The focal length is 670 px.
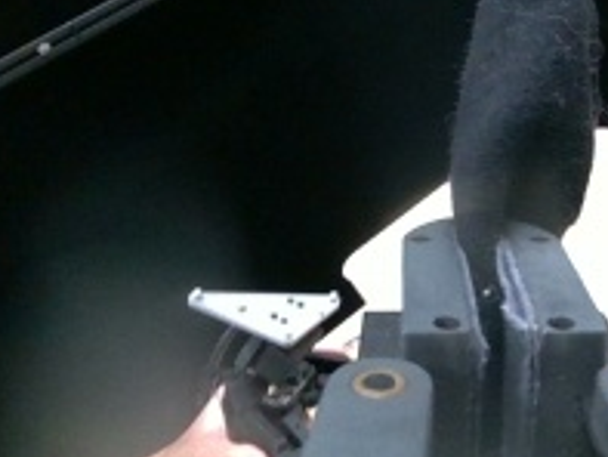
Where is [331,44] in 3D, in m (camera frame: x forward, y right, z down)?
(1.475, 0.066, -0.401)

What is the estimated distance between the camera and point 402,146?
1.59m

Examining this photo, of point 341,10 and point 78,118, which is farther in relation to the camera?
point 341,10

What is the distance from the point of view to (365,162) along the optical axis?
1.56 metres

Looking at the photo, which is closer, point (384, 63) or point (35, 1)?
point (35, 1)

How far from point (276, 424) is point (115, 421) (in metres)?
1.13

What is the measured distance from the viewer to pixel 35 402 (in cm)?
138.8

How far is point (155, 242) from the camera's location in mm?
1416

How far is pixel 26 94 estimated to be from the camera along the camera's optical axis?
1.28 m

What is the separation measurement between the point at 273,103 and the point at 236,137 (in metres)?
0.11

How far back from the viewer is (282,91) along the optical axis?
4.765 feet

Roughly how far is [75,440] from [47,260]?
0.37 meters

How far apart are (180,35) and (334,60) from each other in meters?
0.33

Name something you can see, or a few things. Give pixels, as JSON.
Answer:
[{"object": "sock", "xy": [523, 97]}]

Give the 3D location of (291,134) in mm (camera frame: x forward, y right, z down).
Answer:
(1479, -20, -204)

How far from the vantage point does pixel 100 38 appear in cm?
130.5

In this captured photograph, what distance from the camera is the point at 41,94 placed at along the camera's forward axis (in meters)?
1.29

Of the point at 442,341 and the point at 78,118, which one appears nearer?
the point at 442,341
